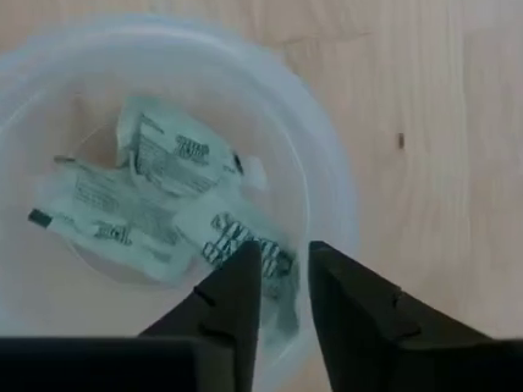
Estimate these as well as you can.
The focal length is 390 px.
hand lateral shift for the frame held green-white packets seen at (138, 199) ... left by 4 cm
